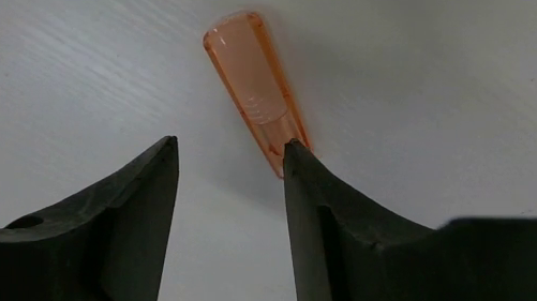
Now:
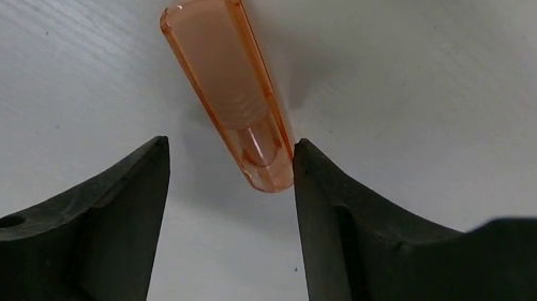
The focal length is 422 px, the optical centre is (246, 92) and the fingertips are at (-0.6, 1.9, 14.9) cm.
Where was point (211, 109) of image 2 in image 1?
[242, 108]
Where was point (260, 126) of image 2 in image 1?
[281, 122]
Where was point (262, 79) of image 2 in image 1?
[281, 84]
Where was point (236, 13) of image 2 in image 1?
[260, 32]
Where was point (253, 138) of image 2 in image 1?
[276, 132]
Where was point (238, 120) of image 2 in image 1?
[262, 117]
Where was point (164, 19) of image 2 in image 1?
[206, 39]
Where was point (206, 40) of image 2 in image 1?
[237, 53]
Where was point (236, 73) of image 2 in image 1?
[260, 78]
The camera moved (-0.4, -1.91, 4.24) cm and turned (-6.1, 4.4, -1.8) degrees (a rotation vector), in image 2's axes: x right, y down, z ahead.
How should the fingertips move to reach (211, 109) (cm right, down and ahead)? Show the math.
Same point in image 1: (242, 108)
Lens distortion: small
Corrected for the turn = (242, 108) rotated by (6.1, -4.4, 1.8) degrees = (210, 62)
Shift in y = 62 - 109 = -47 px
Pixels from centre = 62 - 92 = -30 px
Depth = (focal length * move down - pixels from centre * move ahead) / shift = (422 * (-1.91) - (-30) * 4.24) / (-47) = (-806.02 - (-127.2)) / (-47) = -678.82 / (-47) = 14.4 cm
Right of the camera = (x - centre x) * depth / focal length = (211 - 246) * 14.4 / 422 = -1.2 cm
Down from the camera = (y - centre y) * depth / focal length = (109 - 92) * 14.4 / 422 = 0.6 cm
From the fingertips = (right, down, depth) - fingertips = (-1.2, 0.6, 14.4) - (-0.6, 1.9, 14.9) = (-0.6, -1.3, -0.5) cm
Would closing now pinch that exact spot? maybe
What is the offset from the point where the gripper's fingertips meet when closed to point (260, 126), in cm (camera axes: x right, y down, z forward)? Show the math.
Same point in image 1: (281, 122)
Lens distortion: small
Corrected for the turn = (281, 122) rotated by (6.1, -4.4, 1.8) degrees = (248, 78)
Shift in y = 78 - 126 = -48 px
Pixels from centre = 78 - 92 = -14 px
Depth = (focal length * move down - pixels from centre * move ahead) / shift = (422 * (-1.91) - (-14) * 4.24) / (-48) = (-806.02 - (-59.36)) / (-48) = -746.66 / (-48) = 15.6 cm
Right of the camera = (x - centre x) * depth / focal length = (260 - 246) * 15.6 / 422 = 0.5 cm
Down from the camera = (y - centre y) * depth / focal length = (126 - 92) * 15.6 / 422 = 1.3 cm
From the fingertips = (right, down, depth) - fingertips = (0.5, 1.3, 15.6) - (-0.6, 1.9, 14.9) = (1.1, -0.6, 0.7) cm
Would closing now pinch that exact spot? maybe
